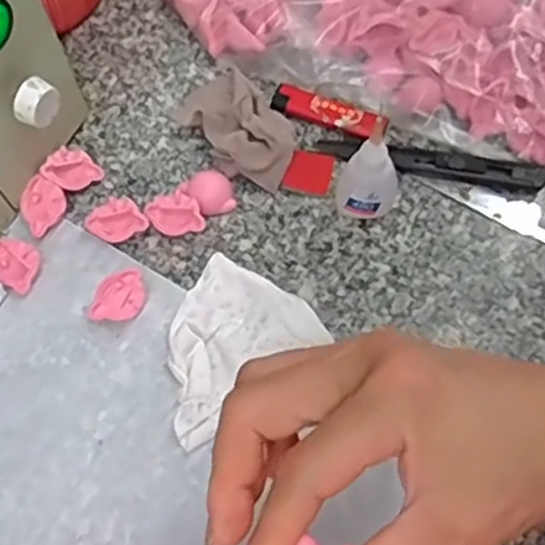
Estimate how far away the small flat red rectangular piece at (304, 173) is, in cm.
46.5
